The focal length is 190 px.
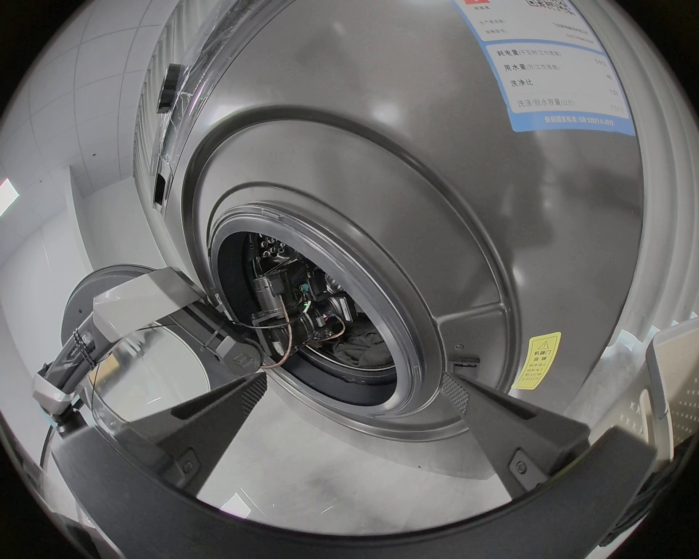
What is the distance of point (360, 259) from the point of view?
109mm

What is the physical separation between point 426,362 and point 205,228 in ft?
0.920

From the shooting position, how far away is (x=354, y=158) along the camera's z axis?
76mm

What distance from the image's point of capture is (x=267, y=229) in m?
0.129

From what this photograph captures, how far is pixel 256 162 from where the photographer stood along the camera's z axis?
10.6 centimetres

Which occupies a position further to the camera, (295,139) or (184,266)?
(184,266)

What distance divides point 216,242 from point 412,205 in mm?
207

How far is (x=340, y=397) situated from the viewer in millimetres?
294

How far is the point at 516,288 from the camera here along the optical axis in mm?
66

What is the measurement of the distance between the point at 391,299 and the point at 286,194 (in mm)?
92

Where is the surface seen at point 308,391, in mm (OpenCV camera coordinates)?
(-78, 209, 319)

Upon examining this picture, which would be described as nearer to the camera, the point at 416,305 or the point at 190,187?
the point at 416,305

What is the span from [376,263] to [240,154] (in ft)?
0.403

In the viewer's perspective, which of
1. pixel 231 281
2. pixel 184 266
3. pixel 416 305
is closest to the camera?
pixel 416 305

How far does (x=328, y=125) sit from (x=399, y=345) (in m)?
0.134

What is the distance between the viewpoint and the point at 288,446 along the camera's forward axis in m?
0.480

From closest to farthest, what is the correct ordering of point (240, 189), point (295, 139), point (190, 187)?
point (295, 139), point (240, 189), point (190, 187)

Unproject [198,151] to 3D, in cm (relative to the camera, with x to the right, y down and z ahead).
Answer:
(-13.3, -11.2, 11.8)

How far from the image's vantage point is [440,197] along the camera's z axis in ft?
0.218

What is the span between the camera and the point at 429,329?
110 millimetres

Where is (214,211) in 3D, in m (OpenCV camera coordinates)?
(-0.142, -0.072, 0.167)

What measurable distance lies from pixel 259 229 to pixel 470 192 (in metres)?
0.135

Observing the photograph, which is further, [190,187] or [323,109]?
[190,187]
